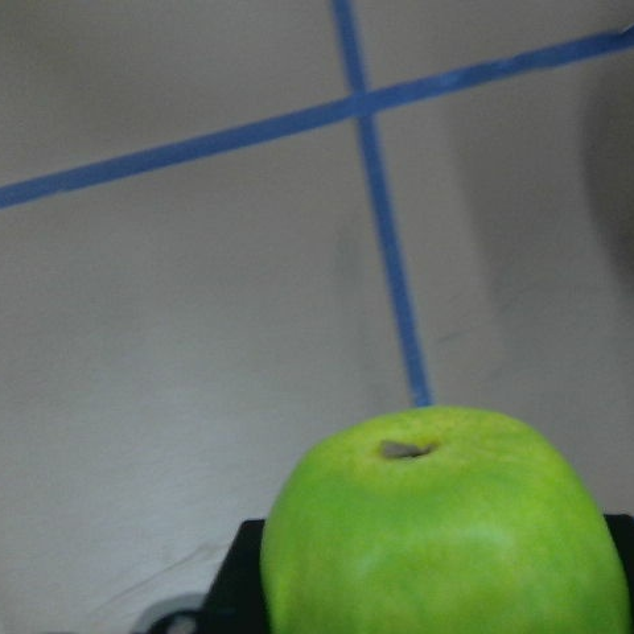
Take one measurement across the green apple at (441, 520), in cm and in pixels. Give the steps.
Physical span ≈ 8.2 cm
Edges: (267, 520), (604, 520)
Span in pixels = 604 − 267 = 337 px
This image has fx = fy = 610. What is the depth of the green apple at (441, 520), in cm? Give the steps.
Distance from the camera = focal length × physical span ÷ span in pixels = 610 × 8.2 ÷ 337 = 14.8 cm
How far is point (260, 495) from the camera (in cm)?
31.4
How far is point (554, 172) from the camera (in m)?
0.295
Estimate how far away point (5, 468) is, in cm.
31.2
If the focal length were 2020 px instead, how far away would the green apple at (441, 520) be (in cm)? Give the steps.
Distance from the camera = focal length × physical span ÷ span in pixels = 2020 × 8.2 ÷ 337 = 49.2 cm
